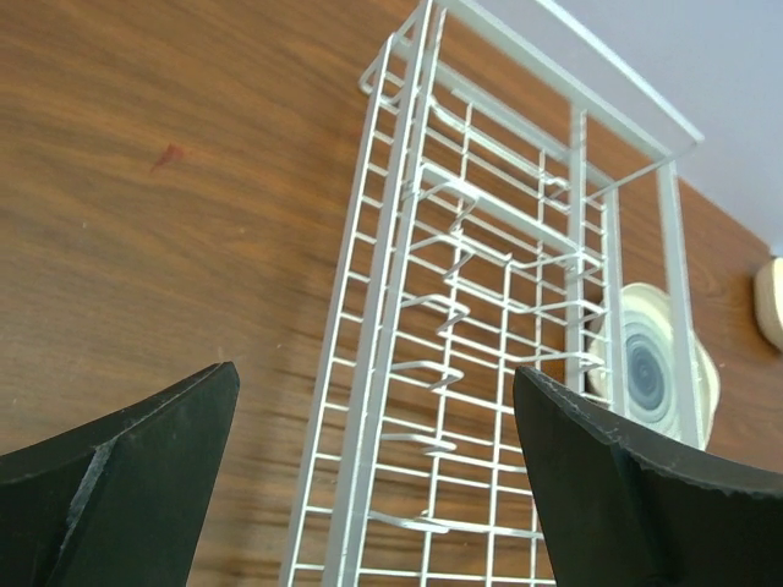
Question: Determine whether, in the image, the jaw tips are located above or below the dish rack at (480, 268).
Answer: Below.

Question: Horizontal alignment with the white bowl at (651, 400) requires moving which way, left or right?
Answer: Right.

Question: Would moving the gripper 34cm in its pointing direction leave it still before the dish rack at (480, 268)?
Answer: No.

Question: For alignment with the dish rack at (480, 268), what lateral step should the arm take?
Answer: Right 7.9cm.

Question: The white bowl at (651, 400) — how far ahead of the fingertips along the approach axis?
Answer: 15.9cm.

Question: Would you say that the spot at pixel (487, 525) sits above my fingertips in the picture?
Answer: No.

